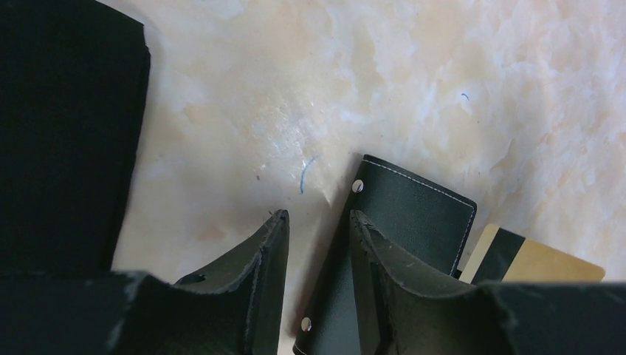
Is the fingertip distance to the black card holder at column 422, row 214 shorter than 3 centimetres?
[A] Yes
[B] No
[B]
